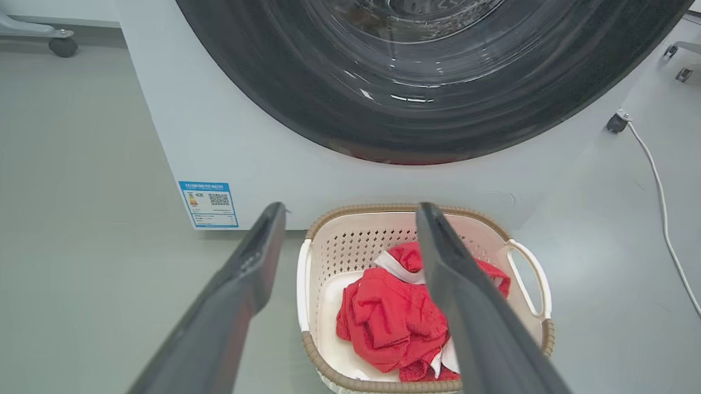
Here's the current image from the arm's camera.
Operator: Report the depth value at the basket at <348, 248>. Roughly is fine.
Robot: 20 inches
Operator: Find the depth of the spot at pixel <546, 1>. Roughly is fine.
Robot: 14 inches
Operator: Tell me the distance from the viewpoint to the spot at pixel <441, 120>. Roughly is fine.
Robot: 16 inches
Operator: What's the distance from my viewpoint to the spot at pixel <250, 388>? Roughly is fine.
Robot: 17 inches
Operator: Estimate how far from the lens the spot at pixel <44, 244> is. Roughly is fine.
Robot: 21 inches
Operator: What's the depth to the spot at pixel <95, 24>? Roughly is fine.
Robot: 38 inches
